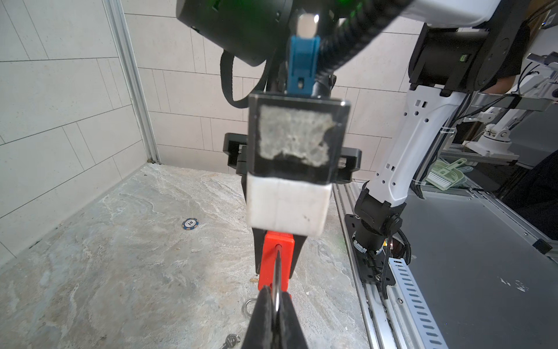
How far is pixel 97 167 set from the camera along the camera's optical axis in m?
0.597

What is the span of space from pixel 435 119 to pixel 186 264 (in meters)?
0.520

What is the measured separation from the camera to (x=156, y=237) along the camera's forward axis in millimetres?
481

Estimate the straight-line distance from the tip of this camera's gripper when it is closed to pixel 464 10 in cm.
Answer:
31.8

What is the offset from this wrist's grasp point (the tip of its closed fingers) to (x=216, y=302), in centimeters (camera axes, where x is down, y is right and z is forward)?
(15.5, -9.8, 27.5)

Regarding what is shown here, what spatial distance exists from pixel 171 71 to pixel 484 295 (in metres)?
0.997

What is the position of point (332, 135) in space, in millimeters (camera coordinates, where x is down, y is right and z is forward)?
(-14, 19, 60)

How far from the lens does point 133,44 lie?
621 mm

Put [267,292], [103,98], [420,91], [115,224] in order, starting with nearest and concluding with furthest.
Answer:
[267,292], [420,91], [115,224], [103,98]

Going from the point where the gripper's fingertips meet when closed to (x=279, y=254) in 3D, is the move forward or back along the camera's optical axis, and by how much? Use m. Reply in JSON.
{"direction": "forward", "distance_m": 0.021}

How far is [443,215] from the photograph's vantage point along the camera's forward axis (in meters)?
0.611

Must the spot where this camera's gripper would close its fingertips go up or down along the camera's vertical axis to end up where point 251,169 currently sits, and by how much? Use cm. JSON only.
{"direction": "up", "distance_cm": 5.6}

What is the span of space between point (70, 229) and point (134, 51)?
532 millimetres

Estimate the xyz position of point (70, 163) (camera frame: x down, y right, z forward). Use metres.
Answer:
(-0.058, -0.532, 0.523)

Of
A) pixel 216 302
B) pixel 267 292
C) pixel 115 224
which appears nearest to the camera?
pixel 267 292

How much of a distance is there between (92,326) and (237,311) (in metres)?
0.242

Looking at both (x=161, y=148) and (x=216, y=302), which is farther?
(x=161, y=148)

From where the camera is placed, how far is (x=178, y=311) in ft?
1.152

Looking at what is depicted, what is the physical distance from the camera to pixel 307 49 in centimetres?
7.0

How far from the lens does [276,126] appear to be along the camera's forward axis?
61 millimetres

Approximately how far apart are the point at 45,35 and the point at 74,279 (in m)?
0.508

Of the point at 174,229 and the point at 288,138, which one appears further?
the point at 174,229

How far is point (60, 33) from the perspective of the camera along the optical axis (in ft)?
1.520

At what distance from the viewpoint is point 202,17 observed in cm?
11.3

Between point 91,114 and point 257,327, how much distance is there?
742mm

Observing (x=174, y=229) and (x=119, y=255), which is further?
(x=174, y=229)

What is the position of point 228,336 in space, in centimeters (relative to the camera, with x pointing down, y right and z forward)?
(23.6, -6.8, 32.7)
